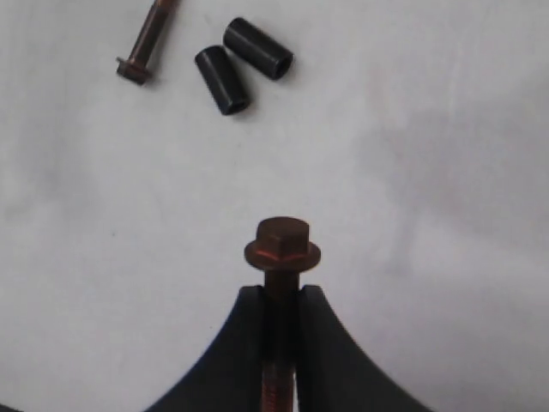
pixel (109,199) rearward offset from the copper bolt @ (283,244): 16.7 centimetres
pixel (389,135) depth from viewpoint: 21.9 centimetres
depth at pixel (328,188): 22.8 centimetres
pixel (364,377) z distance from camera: 7.4 centimetres
